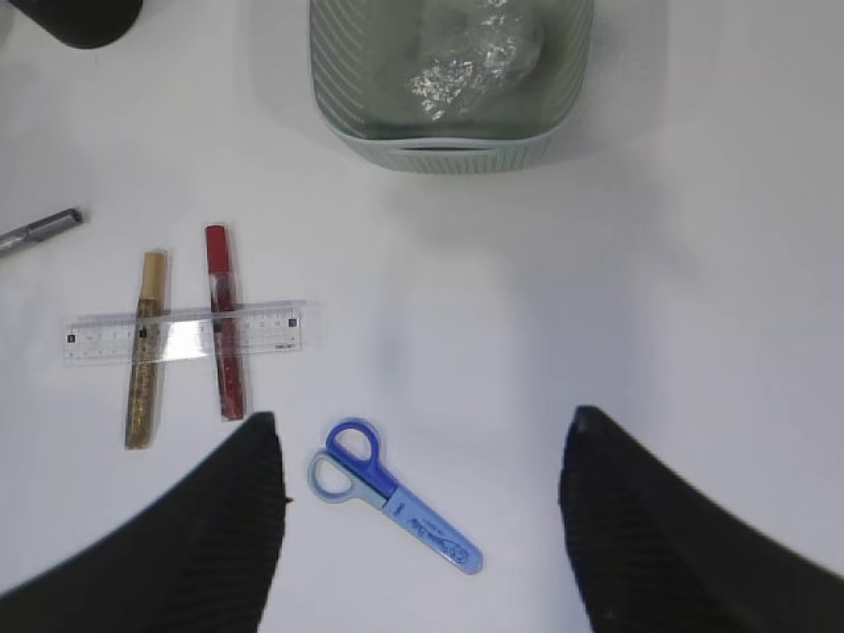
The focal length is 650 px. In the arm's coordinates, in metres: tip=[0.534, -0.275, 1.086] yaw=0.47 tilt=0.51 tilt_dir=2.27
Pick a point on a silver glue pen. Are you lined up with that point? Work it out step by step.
Silver glue pen: pixel (54, 224)
Where the gripper would land: (468, 364)
Error right in the image ~ -0.286 m
Error up in the image ~ 0.098 m
Image right, in the arm's axes = (cos(yaw), sin(yaw)) = (cos(0.47), sin(0.47)) = (0.892, 0.453)
Image up, in the arm's axes = (-sin(yaw), cos(yaw)) = (-0.453, 0.892)
Move = error right * image right + error up * image up = -0.286 * (0.892, 0.453) + 0.098 * (-0.453, 0.892) = (-0.300, -0.042) m
New position = tip + move = (0.534, -0.275) + (-0.300, -0.042) = (0.234, -0.317) m
Distance to move = sqrt((-0.300)**2 + (-0.042)**2) = 0.303 m
Lined up (within 0.02 m)? 0.303 >= 0.02, so no
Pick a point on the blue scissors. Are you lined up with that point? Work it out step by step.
Blue scissors: pixel (376, 487)
Where the gripper would land: (468, 364)
Error right in the image ~ -0.059 m
Error up in the image ~ -0.076 m
Image right, in the arm's axes = (cos(yaw), sin(yaw)) = (cos(0.47), sin(0.47)) = (0.892, 0.453)
Image up, in the arm's axes = (-sin(yaw), cos(yaw)) = (-0.453, 0.892)
Move = error right * image right + error up * image up = -0.059 * (0.892, 0.453) + (-0.076) * (-0.453, 0.892) = (-0.018, -0.095) m
New position = tip + move = (0.534, -0.275) + (-0.018, -0.095) = (0.516, -0.370) m
Distance to move = sqrt((-0.018)**2 + (-0.095)**2) = 0.097 m
Lined up (within 0.02 m)? 0.097 >= 0.02, so no
